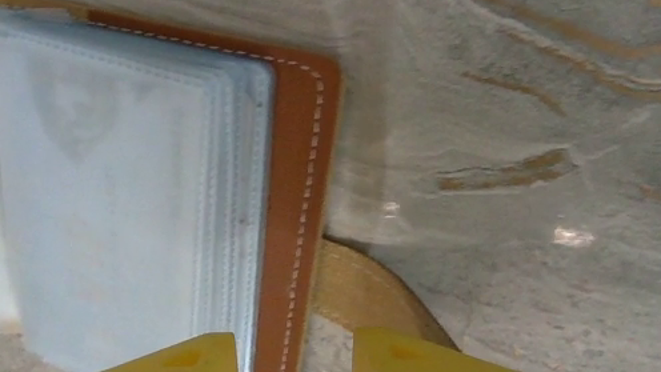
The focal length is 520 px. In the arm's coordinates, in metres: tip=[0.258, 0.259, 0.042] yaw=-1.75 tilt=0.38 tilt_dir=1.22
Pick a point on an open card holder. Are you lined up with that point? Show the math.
Open card holder: pixel (301, 183)
Going straight down, the gripper lands at: (339, 271)
Gap right in the image ≈ -0.007 m
Gap up in the image ≈ 0.022 m
Image right, in the arm's axes = (cos(yaw), sin(yaw)) = (cos(-1.75), sin(-1.75)) = (-0.178, -0.984)
Image up, in the arm's axes = (-sin(yaw), cos(yaw)) = (0.984, -0.178)
Move = gap right × image right + gap up × image up = -0.007 × (-0.178, -0.984) + 0.022 × (0.984, -0.178) = (0.023, 0.003) m
New position = tip + move = (0.258, 0.259) + (0.023, 0.003) = (0.281, 0.262) m
Distance to move = √(0.023² + 0.003²) = 0.023 m
Lined up (within 0.02 m)? 0.023 ≥ 0.02, so no
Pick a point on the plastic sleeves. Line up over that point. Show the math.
Plastic sleeves: pixel (115, 196)
Going straight down, the gripper lands at: (339, 271)
Gap right in the image ≈ -0.048 m
Gap up in the image ≈ 0.017 m
Image right, in the arm's axes = (cos(yaw), sin(yaw)) = (cos(-1.75), sin(-1.75)) = (-0.178, -0.984)
Image up, in the arm's axes = (-sin(yaw), cos(yaw)) = (0.984, -0.178)
Move = gap right × image right + gap up × image up = -0.048 × (-0.178, -0.984) + 0.017 × (0.984, -0.178) = (0.025, 0.044) m
New position = tip + move = (0.258, 0.259) + (0.025, 0.044) = (0.283, 0.303) m
Distance to move = √(0.025² + 0.044²) = 0.051 m
Lined up to begin with (within 0.02 m)? 0.051 ≥ 0.02, so no
